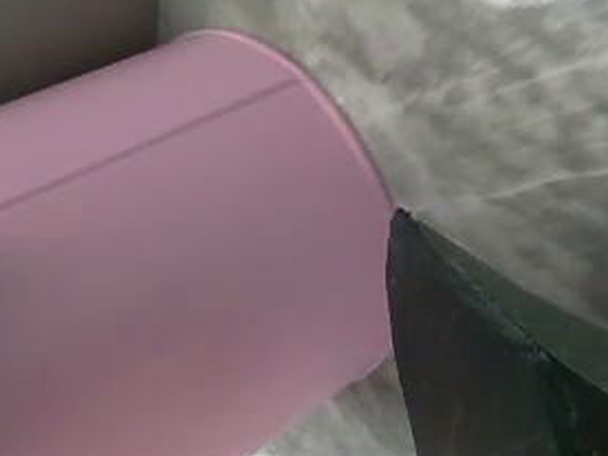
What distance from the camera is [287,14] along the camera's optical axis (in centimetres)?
20.2

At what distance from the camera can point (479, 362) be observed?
4.06 inches

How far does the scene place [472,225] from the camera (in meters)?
0.189

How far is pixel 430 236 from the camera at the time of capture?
13.3cm

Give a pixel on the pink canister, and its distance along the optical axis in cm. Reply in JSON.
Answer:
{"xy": [100, 265], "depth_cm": 16.5}

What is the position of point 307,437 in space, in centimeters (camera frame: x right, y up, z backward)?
(0.0, -6.4, -27.8)

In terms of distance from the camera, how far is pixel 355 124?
0.201 meters

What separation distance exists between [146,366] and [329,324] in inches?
1.83

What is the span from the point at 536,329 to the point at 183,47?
0.140 metres

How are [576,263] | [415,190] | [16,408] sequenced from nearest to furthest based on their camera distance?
[16,408], [576,263], [415,190]

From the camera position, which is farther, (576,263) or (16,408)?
(576,263)

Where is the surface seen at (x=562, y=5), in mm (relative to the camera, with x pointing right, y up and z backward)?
(44, 39, -152)

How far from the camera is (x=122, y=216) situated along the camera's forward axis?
17.1cm

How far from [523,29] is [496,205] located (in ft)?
0.127

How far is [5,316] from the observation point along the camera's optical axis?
0.503 ft

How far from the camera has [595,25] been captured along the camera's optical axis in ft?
0.489
